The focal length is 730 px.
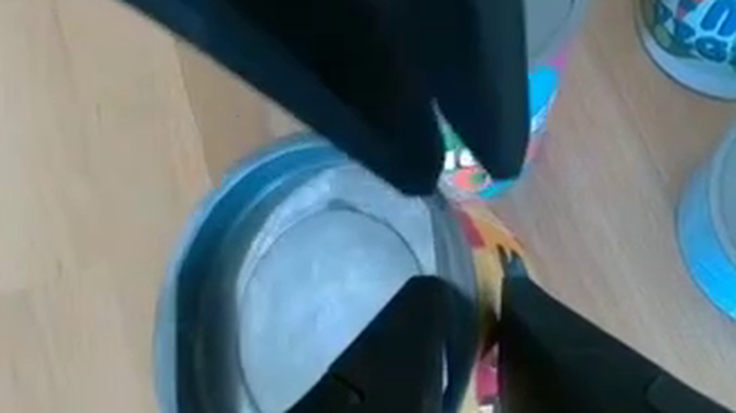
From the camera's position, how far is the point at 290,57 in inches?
3.46

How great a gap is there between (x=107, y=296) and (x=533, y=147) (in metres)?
0.17

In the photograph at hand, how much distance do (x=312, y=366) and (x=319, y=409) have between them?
0.181ft

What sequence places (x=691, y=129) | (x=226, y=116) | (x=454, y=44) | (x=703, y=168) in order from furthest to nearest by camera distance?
(x=226, y=116) → (x=691, y=129) → (x=703, y=168) → (x=454, y=44)

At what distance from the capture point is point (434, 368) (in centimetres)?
7.9

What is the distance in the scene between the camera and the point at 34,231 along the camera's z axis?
0.968 ft

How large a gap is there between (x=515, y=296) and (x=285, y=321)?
45mm

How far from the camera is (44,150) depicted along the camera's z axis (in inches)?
12.01

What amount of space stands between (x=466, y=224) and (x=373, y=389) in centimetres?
4.5

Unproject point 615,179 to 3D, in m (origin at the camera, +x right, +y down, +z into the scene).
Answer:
(0.077, -0.008, 0.227)

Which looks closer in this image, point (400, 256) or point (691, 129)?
point (400, 256)

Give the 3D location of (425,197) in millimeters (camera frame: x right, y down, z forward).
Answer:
(9, -1, 115)

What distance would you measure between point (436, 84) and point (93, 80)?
25.7 centimetres

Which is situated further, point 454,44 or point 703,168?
point 703,168

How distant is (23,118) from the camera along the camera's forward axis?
310mm

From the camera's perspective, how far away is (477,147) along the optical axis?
3.85 inches

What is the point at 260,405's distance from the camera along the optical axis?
4.85 inches

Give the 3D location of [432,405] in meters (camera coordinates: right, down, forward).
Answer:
(0.007, 0.021, 0.077)

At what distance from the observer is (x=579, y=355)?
0.08 metres

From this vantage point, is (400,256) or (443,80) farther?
(400,256)

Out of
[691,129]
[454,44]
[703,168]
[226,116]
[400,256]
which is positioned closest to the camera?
[454,44]

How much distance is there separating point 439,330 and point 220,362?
0.05 m

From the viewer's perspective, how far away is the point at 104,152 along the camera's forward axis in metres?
0.30
